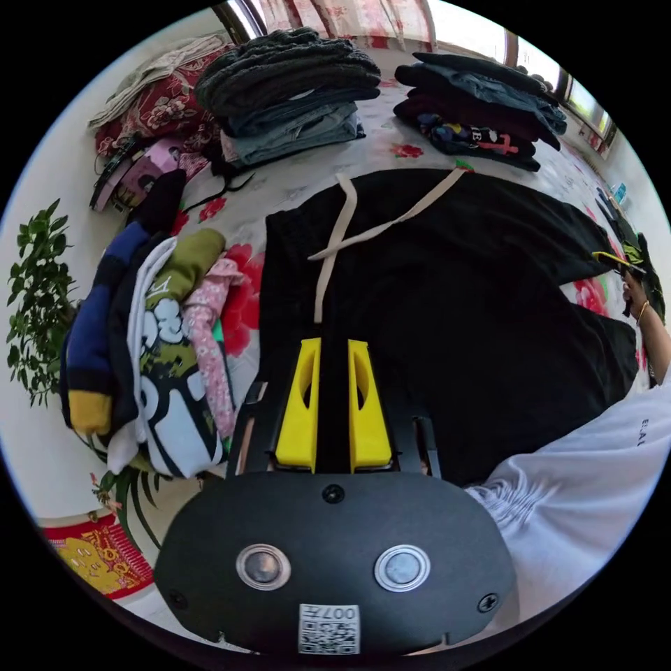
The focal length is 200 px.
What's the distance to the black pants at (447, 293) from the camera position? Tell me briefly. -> Roughly 24.4 cm.
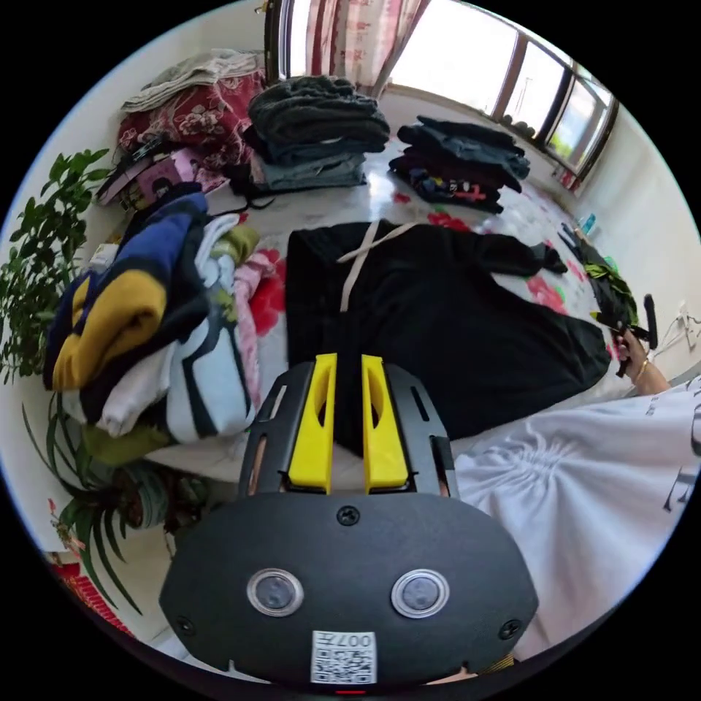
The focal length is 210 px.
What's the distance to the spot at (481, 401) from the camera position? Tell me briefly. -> Roughly 30.9 cm.
